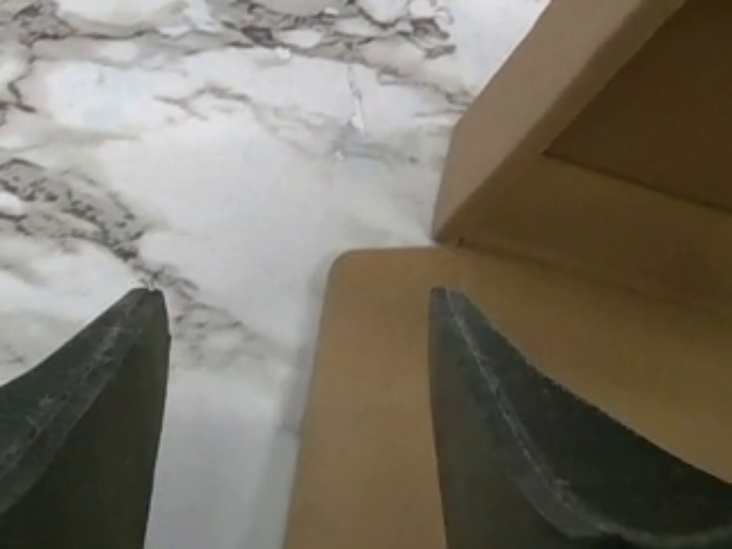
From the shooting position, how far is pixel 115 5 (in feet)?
0.69

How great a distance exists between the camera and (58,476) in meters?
0.09

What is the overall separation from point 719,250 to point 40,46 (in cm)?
15.6

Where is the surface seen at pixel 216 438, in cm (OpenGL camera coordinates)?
(-2.8, -3.0, -18.6)

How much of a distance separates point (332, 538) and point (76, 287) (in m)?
0.07

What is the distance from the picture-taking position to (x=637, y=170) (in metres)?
0.22

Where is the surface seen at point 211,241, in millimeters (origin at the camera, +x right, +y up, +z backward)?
(-31, 7, -199)

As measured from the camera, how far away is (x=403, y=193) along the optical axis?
21.7 cm

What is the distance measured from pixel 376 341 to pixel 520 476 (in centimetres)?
11.7

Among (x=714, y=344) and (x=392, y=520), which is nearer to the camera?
(x=392, y=520)

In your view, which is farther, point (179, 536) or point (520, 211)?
point (520, 211)

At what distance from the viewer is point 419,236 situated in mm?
214

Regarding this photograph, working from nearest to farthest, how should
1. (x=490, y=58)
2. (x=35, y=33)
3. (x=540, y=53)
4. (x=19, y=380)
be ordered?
(x=19, y=380) → (x=540, y=53) → (x=35, y=33) → (x=490, y=58)

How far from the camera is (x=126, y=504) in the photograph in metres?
0.12

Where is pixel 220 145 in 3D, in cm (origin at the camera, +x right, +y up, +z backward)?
(-3.1, 2.7, -20.8)

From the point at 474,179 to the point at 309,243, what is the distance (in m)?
0.04

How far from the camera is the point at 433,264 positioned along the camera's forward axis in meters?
0.21

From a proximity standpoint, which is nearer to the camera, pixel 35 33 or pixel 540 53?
pixel 540 53

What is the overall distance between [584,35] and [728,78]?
37mm

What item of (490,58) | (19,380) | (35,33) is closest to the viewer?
(19,380)

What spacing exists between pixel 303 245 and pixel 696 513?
0.452 feet

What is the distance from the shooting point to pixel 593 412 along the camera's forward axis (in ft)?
0.32

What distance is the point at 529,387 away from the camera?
10.4 centimetres
